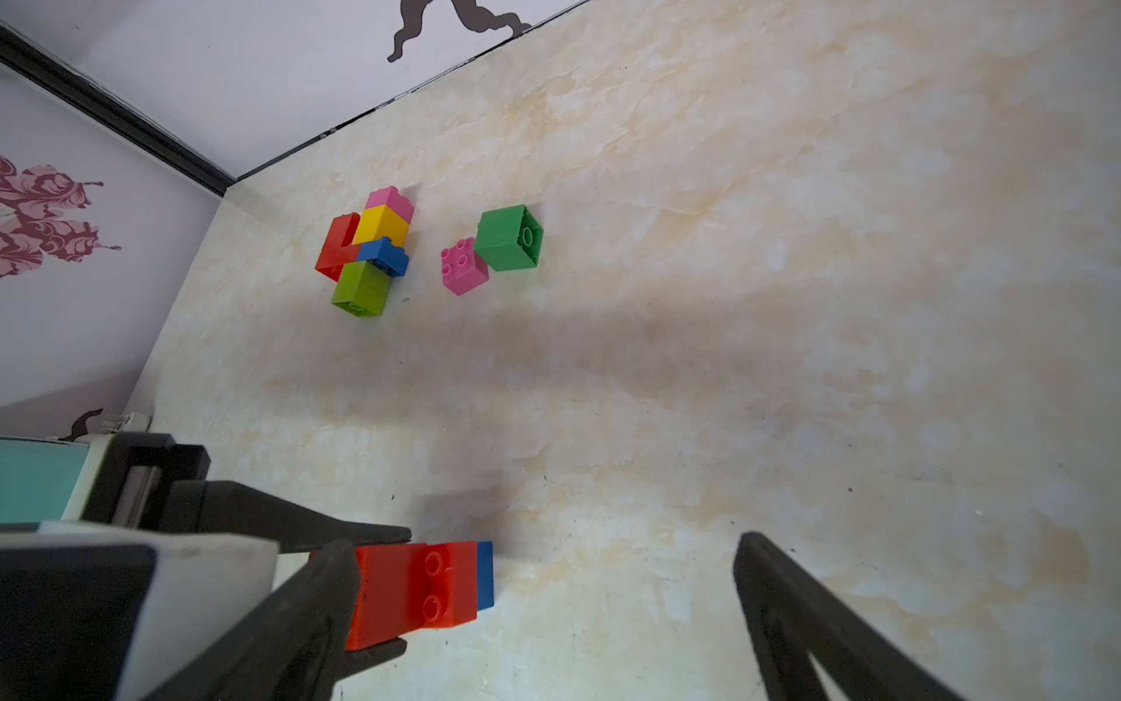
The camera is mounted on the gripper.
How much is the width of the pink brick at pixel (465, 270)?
34 millimeters.
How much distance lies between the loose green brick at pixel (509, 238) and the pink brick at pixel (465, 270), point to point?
49 millimeters.
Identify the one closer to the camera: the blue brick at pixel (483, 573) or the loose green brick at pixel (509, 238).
The blue brick.
